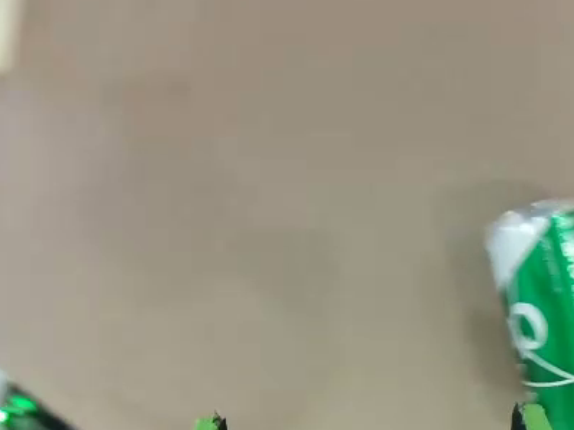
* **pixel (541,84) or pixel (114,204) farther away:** Pixel (114,204)
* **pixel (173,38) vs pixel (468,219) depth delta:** 0.11 m
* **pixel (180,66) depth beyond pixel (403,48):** 0.09 m
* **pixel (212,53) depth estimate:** 0.37 m
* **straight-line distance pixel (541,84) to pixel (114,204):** 0.33 m
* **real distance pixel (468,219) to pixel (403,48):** 0.11 m
